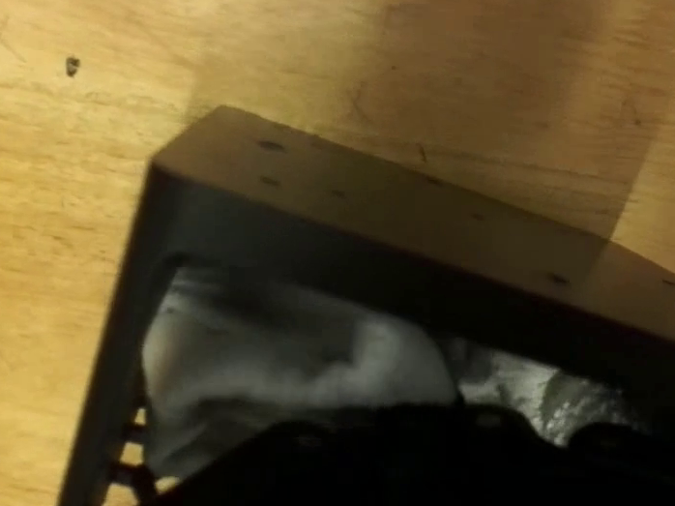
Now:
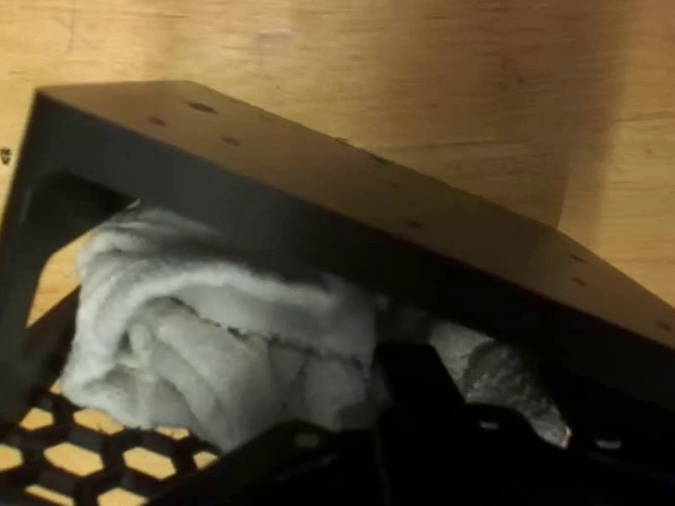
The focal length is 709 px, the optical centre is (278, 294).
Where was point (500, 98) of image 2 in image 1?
[611, 134]
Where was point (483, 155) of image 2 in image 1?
[577, 187]
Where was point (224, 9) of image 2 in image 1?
out of view
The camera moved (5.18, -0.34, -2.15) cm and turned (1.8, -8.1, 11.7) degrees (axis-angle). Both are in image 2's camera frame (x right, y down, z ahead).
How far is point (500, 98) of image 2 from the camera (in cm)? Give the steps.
Same point in image 1: (611, 134)
Lens distortion: small
With the camera's turn undone = (611, 134) rotated by (-1.8, 8.1, -11.7) degrees = (697, 67)
Parallax in x = 697 - 500 = 197 px
Pixels from centre = 697 - 278 = 419 px
Depth = (focal length * move right - pixels from centre * move ahead) / parallax = (709 * 5.18 - 419 * (-2.15)) / 197 = (3672.62 - (-900.85)) / 197 = 4573.47 / 197 = 23.2 cm
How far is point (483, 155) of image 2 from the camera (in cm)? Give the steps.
Same point in image 1: (577, 187)
Lens distortion: small
With the camera's turn undone = (577, 187) rotated by (-1.8, 8.1, -11.7) degrees = (672, 130)
Parallax in x = 672 - 483 = 189 px
Pixels from centre = 672 - 278 = 394 px
Depth = (focal length * move right - pixels from centre * move ahead) / parallax = (709 * 5.18 - 394 * (-2.15)) / 189 = (3672.62 - (-847.1)) / 189 = 4519.72 / 189 = 23.9 cm
